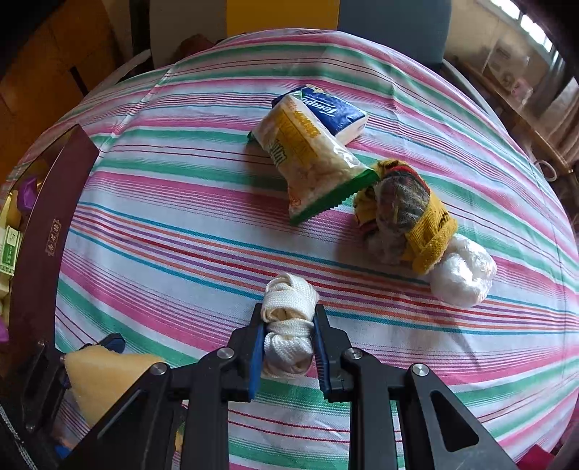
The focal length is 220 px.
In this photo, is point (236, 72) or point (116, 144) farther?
point (236, 72)

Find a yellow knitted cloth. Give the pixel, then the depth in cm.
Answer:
[405, 210], 10.5 cm

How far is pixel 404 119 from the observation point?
196mm

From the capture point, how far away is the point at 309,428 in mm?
96

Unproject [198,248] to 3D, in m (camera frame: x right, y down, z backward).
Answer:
(-0.058, -0.001, -0.137)

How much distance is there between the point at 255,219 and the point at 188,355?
0.319 ft

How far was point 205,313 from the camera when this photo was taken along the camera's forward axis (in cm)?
12.2

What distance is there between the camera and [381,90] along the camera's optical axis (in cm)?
20.3

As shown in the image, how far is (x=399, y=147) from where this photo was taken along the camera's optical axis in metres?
0.178

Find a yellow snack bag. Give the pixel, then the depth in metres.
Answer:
(308,163), 0.121 metres

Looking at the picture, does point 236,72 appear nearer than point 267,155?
No

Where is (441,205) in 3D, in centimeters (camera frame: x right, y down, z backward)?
(9.7, -2.8, -11.4)

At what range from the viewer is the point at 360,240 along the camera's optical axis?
0.141 meters

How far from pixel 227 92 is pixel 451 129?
0.288 metres

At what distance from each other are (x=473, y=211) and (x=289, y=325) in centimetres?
20.0

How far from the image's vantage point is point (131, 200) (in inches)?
5.96

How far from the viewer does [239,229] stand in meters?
0.143

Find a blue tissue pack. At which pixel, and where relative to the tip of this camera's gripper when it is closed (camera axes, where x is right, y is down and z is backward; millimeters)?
(337, 112), offset (40, -150, -26)

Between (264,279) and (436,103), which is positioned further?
(436,103)

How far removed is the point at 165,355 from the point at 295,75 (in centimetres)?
31.1

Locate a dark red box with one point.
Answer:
(39, 231)
